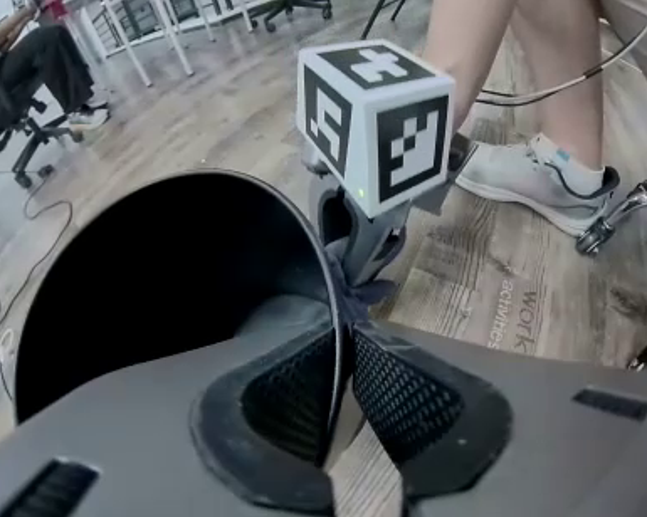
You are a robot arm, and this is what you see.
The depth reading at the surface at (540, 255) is 32.2 cm.
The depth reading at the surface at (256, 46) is 106.6 cm.
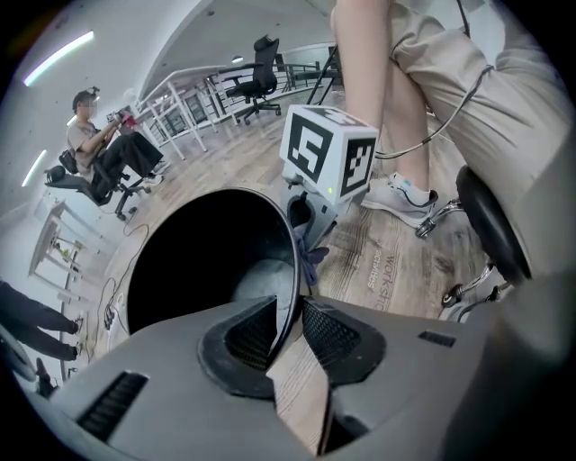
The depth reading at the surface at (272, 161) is 68.9 cm.
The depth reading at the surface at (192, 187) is 74.3 cm.
